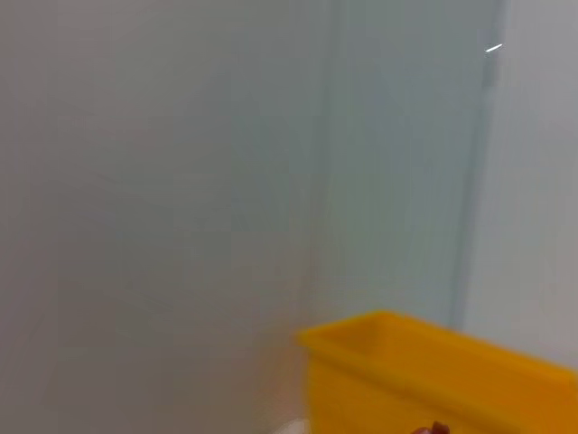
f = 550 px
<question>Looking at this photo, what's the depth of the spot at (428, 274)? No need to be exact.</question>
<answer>748 mm</answer>
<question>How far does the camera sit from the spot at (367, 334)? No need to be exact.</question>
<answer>526 mm</answer>
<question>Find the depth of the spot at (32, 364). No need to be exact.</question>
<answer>334 mm</answer>
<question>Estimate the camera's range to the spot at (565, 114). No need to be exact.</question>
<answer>778 mm</answer>
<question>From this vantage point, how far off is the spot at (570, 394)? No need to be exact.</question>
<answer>452 mm</answer>
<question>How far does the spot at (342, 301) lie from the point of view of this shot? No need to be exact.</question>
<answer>583 mm</answer>
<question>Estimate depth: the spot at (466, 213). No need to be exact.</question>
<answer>823 mm</answer>
